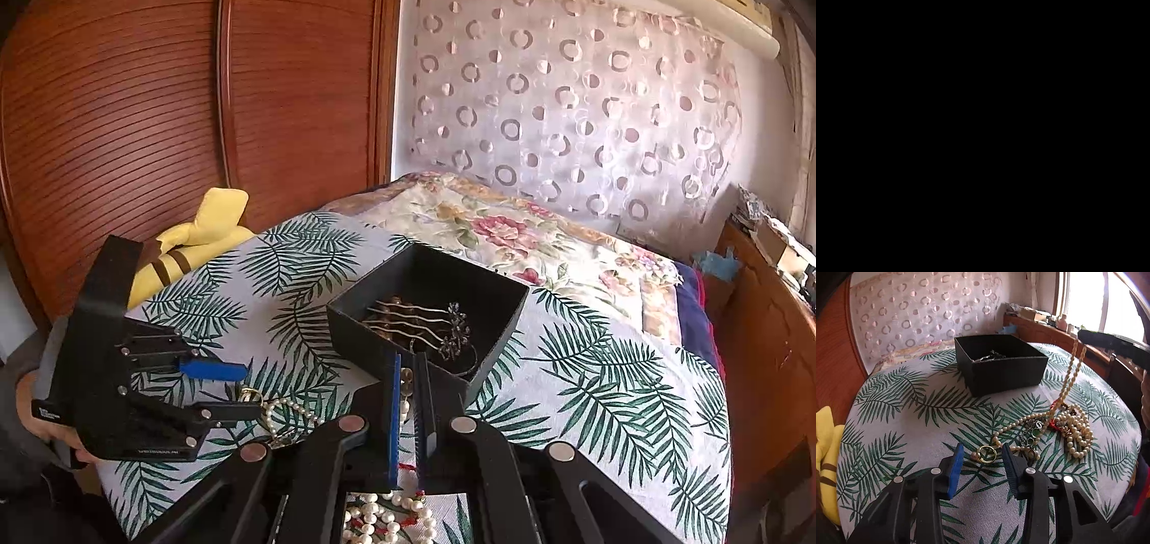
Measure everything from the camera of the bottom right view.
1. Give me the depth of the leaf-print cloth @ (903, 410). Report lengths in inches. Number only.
6.7
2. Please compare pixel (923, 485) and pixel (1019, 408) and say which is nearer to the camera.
pixel (923, 485)
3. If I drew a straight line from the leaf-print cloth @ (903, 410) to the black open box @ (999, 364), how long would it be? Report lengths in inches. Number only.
6.1
